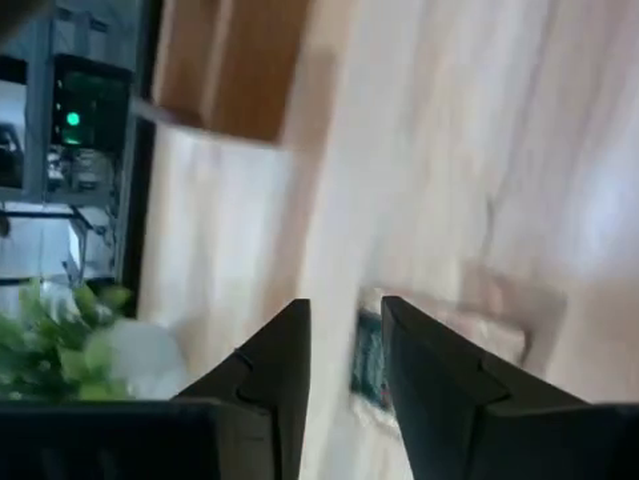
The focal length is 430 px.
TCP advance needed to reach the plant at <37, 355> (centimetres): 14.1
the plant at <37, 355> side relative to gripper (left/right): left
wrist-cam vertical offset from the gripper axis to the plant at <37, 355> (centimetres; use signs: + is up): -10.9
